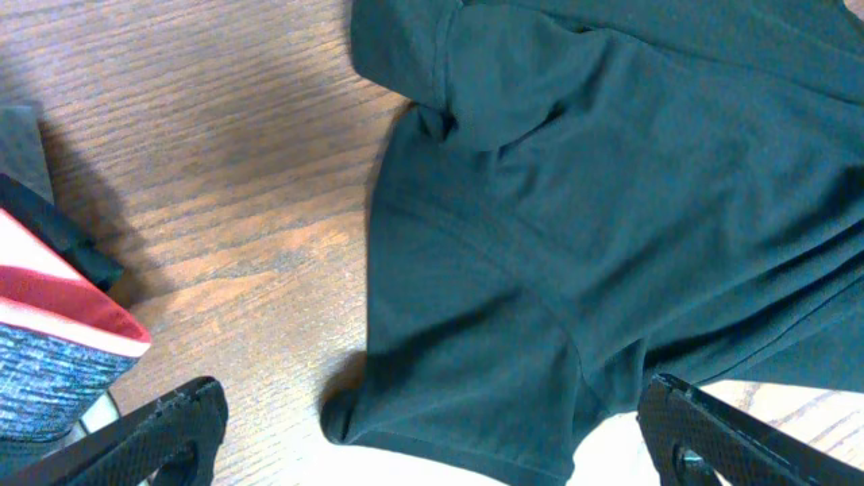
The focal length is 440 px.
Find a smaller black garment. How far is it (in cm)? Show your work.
Pixel: (31, 209)
Edges: (45, 244), (66, 218)
Size in pixels = √((66 − 45)² + (244 − 218)²) = 33 px
Actual size ≈ 1.5 cm
Distance = focal length × actual size ÷ size in pixels = 440 × 1.5 ÷ 33 = 20.0 cm
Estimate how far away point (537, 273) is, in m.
0.278
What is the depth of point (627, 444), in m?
0.273
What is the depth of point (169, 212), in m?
0.247
